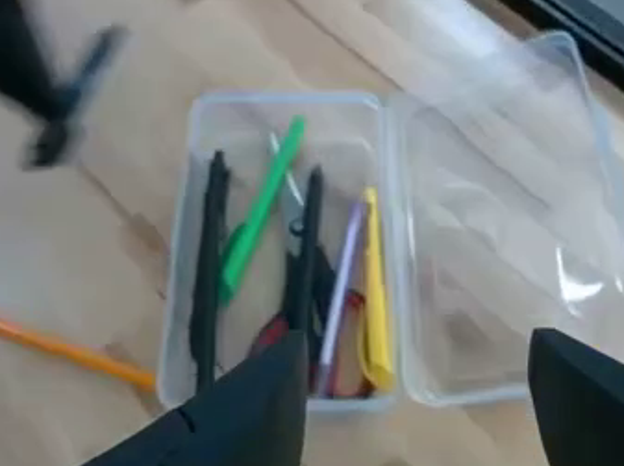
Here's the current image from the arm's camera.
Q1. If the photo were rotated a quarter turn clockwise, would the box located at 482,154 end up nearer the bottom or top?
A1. Bottom

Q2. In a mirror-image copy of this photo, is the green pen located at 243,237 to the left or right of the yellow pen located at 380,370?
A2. Right

